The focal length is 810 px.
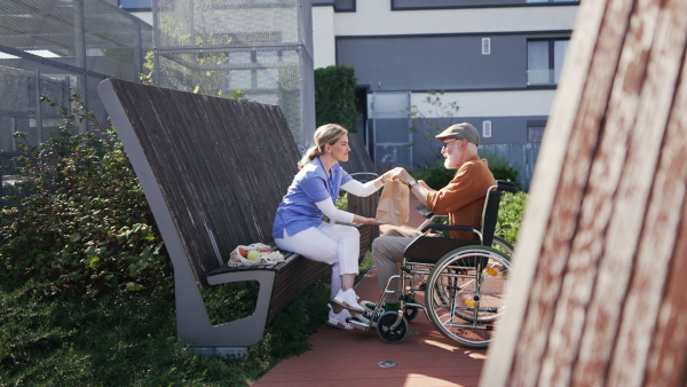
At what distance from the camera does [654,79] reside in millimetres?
532

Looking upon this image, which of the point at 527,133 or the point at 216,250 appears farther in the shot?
the point at 527,133

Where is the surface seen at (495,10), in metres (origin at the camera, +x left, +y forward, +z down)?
(-5.48, 29.30, -6.60)

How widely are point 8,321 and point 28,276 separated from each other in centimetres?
151

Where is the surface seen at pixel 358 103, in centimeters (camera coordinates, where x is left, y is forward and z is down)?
(-58, 3033, -336)

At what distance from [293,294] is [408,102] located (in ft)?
74.0

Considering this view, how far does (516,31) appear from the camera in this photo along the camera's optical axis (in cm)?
2916

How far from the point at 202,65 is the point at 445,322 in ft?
26.8

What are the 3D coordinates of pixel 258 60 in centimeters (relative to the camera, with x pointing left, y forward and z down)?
(129, 1230, -202)

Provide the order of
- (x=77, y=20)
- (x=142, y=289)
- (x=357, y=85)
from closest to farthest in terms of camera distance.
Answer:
(x=142, y=289) → (x=77, y=20) → (x=357, y=85)

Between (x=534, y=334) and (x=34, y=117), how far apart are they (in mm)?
8272

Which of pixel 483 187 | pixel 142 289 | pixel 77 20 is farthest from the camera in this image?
pixel 77 20

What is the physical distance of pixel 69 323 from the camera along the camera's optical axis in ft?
18.2

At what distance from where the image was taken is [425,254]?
17.6 feet

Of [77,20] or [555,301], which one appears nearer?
[555,301]

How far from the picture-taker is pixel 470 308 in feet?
17.6

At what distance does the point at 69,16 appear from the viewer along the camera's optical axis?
33.0 feet

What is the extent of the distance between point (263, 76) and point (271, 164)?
15.5 feet

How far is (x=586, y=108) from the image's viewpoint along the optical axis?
54 cm

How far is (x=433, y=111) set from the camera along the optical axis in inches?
1121

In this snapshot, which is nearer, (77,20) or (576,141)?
(576,141)

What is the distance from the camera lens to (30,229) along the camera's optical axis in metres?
6.28

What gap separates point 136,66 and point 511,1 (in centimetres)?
1900
